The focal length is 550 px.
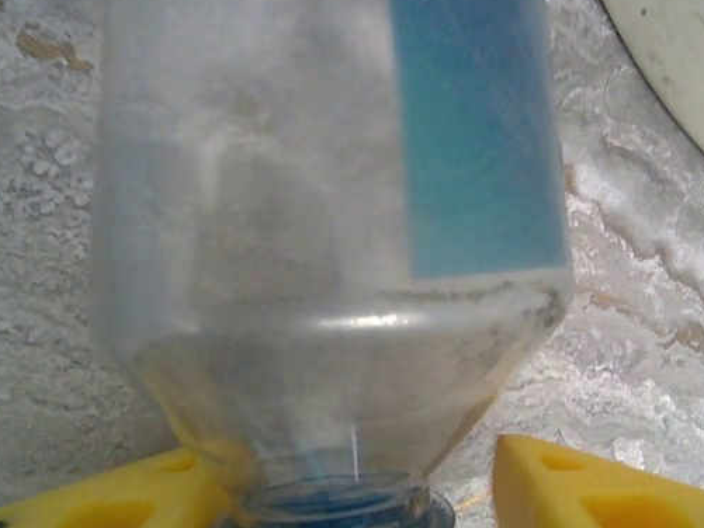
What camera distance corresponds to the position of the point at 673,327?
0.13 metres

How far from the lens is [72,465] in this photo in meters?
0.09

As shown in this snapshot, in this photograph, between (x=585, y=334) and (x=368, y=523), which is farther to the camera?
(x=585, y=334)

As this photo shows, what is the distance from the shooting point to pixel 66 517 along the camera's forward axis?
0.222 ft

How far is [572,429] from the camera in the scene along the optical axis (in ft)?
0.39

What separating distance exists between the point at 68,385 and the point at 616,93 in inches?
5.22

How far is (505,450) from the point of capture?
0.277ft

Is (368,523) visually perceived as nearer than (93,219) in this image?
Yes

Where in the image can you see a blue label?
[481,148]

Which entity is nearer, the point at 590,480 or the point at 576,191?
the point at 590,480

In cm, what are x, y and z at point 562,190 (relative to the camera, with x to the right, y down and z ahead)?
(4.7, -1.6, 12.1)

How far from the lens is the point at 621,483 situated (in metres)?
0.07

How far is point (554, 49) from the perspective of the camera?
0.13m

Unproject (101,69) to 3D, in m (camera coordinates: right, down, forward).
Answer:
(-0.043, -0.034, 0.095)

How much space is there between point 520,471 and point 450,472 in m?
0.03

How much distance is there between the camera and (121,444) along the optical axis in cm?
9.0

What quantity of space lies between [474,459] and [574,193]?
6.3 cm
